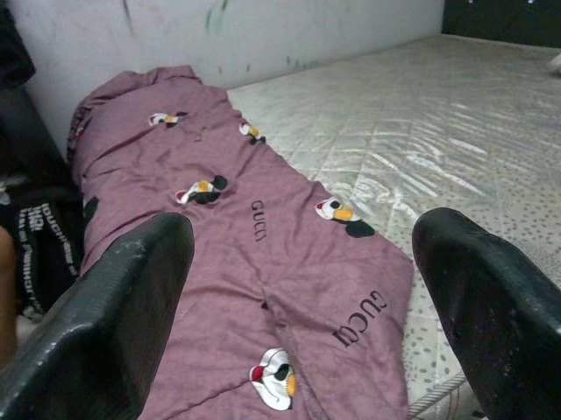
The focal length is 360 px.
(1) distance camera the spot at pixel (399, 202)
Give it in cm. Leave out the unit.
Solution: 73.1
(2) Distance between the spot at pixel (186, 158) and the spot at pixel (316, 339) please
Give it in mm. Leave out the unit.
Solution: 658
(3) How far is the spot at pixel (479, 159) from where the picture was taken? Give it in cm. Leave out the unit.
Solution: 82.1
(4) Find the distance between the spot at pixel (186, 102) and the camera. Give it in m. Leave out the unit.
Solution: 1.232
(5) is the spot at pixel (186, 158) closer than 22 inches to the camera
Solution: No
